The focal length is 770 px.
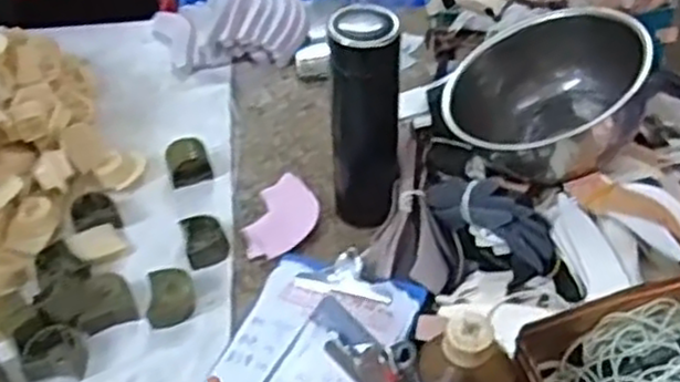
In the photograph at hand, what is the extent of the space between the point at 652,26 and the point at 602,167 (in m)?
0.321

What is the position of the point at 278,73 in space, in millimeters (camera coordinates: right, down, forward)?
(-77, -146, 964)

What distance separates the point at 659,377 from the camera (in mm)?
525

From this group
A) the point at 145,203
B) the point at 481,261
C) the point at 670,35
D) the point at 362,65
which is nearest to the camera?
the point at 362,65

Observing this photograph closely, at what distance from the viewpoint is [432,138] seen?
30.81 inches

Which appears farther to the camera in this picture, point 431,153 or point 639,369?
point 431,153

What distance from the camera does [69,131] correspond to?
2.627 ft

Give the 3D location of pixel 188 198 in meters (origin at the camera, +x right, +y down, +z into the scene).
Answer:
(-0.159, 0.008, 0.823)

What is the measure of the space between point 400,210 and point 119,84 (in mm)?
425

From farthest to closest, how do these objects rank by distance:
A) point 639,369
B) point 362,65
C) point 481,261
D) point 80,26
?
point 80,26
point 481,261
point 362,65
point 639,369

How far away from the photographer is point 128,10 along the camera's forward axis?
1.136 m

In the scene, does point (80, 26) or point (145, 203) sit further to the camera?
point (80, 26)

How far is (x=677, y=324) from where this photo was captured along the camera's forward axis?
0.551m

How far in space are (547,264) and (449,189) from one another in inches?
5.07

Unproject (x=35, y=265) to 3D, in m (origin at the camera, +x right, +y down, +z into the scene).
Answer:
(-0.282, 0.069, 0.738)

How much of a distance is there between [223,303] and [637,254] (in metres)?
0.369

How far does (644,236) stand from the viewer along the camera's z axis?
0.628 meters

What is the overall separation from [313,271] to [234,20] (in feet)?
1.272

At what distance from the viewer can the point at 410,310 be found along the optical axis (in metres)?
0.674

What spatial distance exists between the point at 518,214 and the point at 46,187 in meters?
0.462

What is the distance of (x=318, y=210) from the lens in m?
0.786

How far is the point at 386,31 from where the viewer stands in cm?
64.9

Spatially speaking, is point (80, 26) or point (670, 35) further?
point (80, 26)
